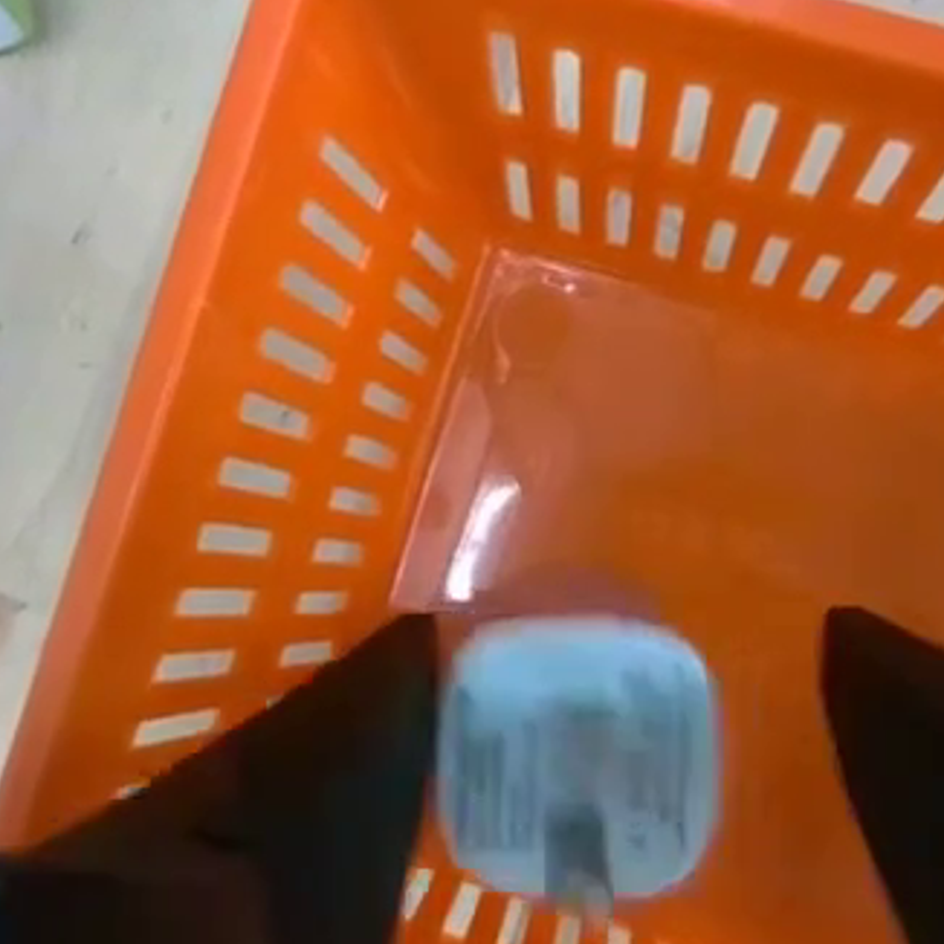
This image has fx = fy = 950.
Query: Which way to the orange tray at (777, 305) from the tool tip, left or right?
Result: right
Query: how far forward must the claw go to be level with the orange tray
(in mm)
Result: 39mm
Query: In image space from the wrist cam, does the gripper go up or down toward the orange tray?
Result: up
